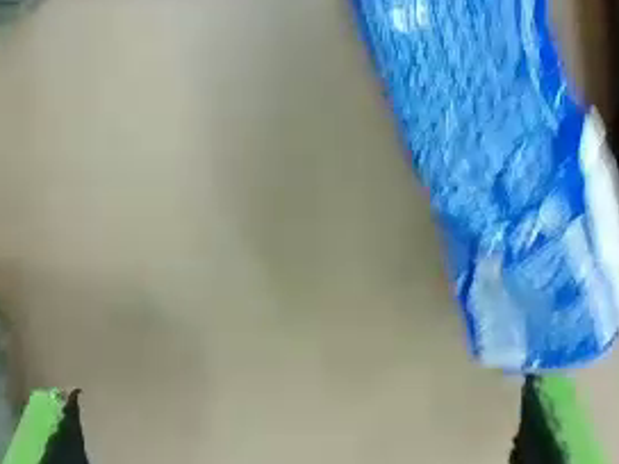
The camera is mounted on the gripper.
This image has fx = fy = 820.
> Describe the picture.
A blurry close view shows a shiny blue item, apparently in plastic, over a plain beige surface, with green and black gripper tips at the bottom corners.
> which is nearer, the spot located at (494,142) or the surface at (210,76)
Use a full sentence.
Between the surface at (210,76) and the spot located at (494,142), the nearer to the camera turns out to be the spot located at (494,142).
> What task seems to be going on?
Possibly picking up or placing a package
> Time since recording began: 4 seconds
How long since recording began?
It has been 4 seconds since recording began.
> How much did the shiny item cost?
Can't tell from the photo
